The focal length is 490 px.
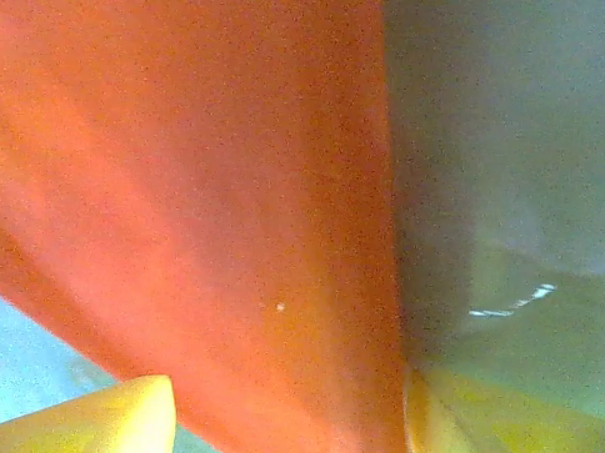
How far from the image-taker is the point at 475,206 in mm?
75

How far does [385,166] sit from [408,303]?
0.026 m

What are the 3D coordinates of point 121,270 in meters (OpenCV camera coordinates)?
(-0.050, 0.012, 0.133)

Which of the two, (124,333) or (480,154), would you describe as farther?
(124,333)

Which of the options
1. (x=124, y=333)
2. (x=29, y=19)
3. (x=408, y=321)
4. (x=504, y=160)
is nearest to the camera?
(x=504, y=160)

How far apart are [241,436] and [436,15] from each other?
0.111 meters

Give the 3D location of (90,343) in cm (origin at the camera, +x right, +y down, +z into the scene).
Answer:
(-6.6, 3.6, 14.9)

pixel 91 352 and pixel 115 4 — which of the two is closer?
pixel 115 4

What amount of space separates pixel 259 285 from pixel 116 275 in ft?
0.166

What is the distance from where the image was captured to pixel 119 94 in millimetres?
109

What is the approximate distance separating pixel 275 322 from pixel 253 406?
3.0 centimetres

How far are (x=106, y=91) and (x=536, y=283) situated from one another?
97 millimetres

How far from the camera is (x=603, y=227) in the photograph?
0.066 metres

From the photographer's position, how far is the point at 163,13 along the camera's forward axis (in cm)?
9.2

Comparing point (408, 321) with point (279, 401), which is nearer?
point (408, 321)

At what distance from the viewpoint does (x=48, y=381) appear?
0.256 metres

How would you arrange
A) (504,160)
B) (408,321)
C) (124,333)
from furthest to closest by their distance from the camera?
(124,333) > (408,321) > (504,160)

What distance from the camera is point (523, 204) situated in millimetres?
71

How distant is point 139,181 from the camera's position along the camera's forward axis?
0.383 feet

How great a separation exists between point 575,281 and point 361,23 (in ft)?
0.160

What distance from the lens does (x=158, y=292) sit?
129 mm

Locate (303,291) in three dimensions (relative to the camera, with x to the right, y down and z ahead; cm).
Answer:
(0.0, 1.3, 10.0)

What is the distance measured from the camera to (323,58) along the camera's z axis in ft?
0.255
